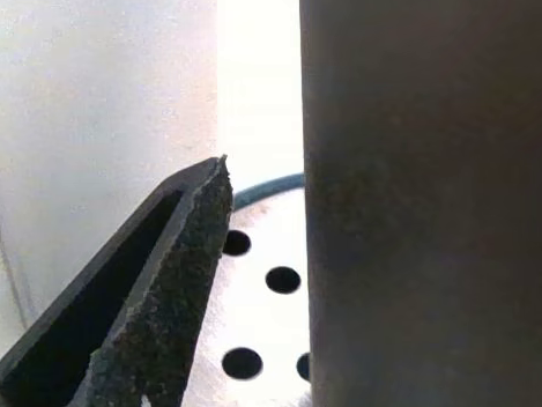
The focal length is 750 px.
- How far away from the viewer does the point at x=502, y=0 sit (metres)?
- about 0.064 m
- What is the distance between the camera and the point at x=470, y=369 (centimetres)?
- about 9.7 cm
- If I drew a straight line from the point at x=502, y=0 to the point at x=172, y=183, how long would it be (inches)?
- about 3.1 in
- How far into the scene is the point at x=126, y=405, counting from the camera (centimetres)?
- about 9.4 cm
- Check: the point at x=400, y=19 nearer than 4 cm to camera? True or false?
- false
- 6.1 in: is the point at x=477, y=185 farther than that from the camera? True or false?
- false
